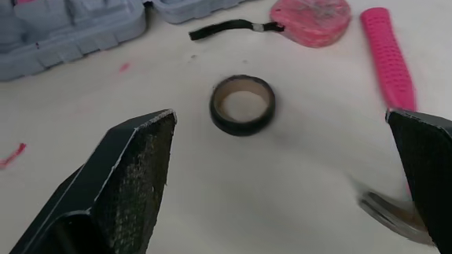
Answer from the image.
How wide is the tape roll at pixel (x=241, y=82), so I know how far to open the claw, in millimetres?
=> 44 mm
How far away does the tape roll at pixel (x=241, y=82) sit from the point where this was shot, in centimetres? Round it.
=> 22 cm
